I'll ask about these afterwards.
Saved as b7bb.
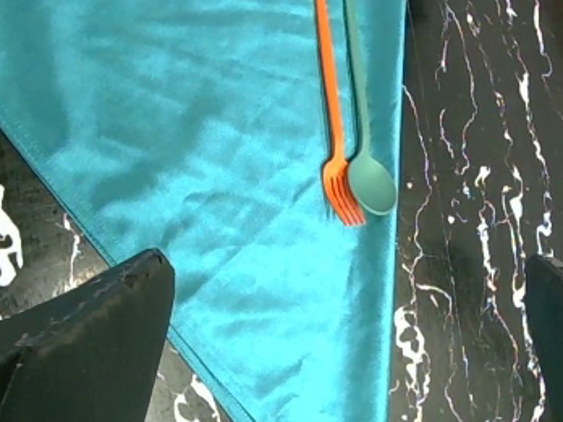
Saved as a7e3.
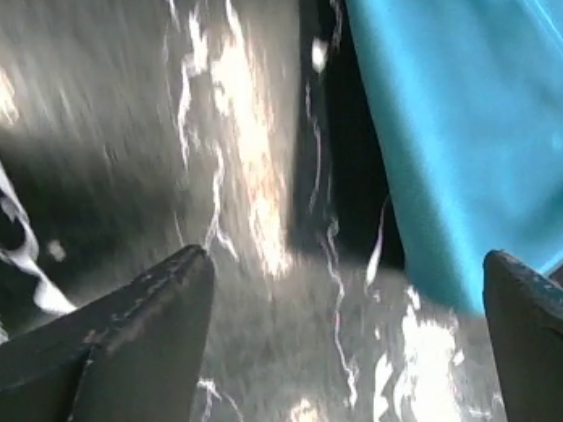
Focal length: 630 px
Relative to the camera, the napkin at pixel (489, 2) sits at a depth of 22 cm.
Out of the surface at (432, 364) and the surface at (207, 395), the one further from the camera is the surface at (432, 364).
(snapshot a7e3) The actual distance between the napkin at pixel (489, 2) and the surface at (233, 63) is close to 11 cm.
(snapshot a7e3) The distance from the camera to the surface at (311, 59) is 19 cm.
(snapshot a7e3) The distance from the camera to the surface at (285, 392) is 21 cm.
